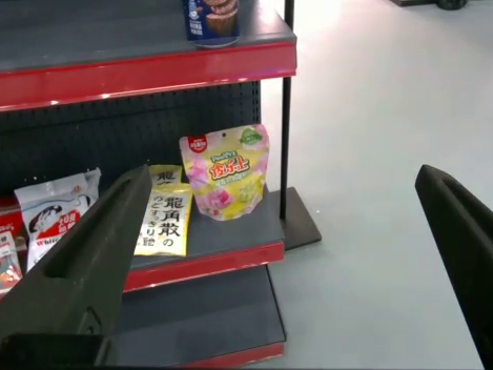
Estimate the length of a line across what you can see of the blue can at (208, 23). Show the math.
Real size ~ 5.8 cm
Opposite edges: (186, 23), (238, 23)
Apparent size = 238 - 186 = 52 px
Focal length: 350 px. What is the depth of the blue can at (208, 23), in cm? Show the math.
Distance = focal length * real size / apparent size = 350 * 5.8 / 52 = 39.0 cm
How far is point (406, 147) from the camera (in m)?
1.808
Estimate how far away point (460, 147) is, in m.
1.824
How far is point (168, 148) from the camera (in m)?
0.862
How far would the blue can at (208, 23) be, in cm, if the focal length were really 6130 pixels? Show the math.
Distance = focal length * real size / apparent size = 6130 * 5.8 / 52 = 683.7 cm
